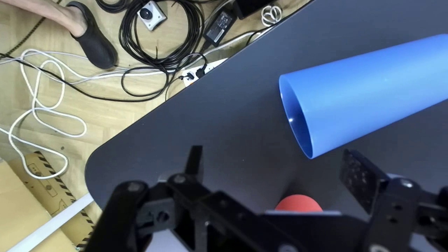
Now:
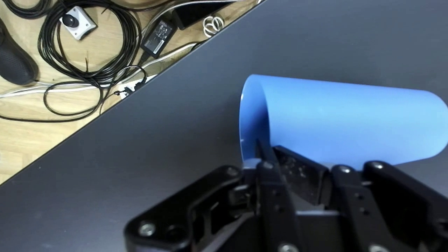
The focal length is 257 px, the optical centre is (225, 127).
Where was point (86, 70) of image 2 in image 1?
[156, 57]
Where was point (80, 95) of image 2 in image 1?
[150, 79]
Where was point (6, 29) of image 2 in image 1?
[95, 22]
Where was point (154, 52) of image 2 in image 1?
[214, 41]
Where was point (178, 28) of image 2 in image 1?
[238, 18]
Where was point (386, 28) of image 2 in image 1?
[436, 16]
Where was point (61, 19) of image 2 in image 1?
[138, 12]
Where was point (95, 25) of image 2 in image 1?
[165, 17]
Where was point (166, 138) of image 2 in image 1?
[235, 107]
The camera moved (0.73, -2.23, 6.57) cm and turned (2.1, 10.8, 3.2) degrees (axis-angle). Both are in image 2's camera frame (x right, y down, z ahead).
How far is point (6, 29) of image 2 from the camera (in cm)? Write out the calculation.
Same point in image 1: (95, 22)
Lens distortion: small
Without the rotation = (95, 22) rotated by (-2.1, -10.8, -3.2) degrees = (23, 30)
Parallax in x = 23 - 6 = 17 px
Pixels from centre = 23 - 225 = -202 px
Depth = (focal length · move right - pixels from centre · move ahead) / parallax = (257 · 0.73 - (-202) · 6.57) / 17 = (187.61 - (-1327.14)) / 17 = 1514.75 / 17 = 89.1 cm
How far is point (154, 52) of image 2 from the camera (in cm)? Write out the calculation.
Same point in image 1: (214, 41)
Lens distortion: small
Without the rotation = (214, 41) rotated by (-2.1, -10.8, -3.2) degrees = (160, 51)
Parallax in x = 160 - 154 = 6 px, too small to triangulate
Depth ≈ 91.4 cm
